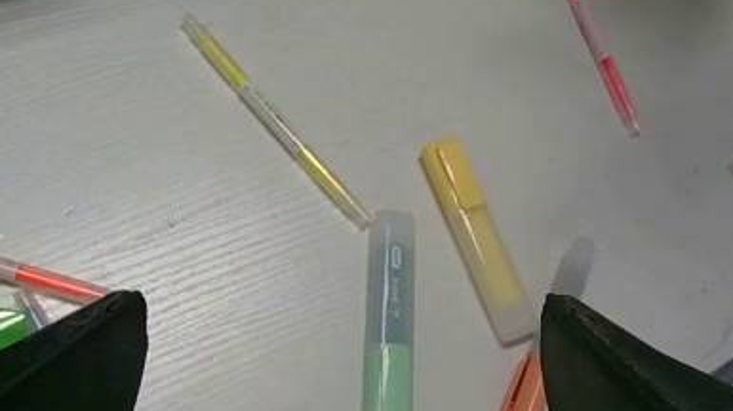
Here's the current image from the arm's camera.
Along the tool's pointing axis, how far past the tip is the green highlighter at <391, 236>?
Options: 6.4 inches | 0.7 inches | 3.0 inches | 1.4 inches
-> 6.4 inches
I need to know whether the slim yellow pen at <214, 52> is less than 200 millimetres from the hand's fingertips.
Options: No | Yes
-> No
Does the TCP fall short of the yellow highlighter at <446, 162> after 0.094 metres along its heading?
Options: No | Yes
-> Yes
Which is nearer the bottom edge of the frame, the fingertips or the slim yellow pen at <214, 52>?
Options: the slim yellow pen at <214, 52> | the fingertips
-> the fingertips
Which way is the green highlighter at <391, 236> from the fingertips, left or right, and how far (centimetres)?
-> right: 1.7 centimetres
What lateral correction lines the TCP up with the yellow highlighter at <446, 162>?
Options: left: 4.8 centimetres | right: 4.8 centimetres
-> right: 4.8 centimetres
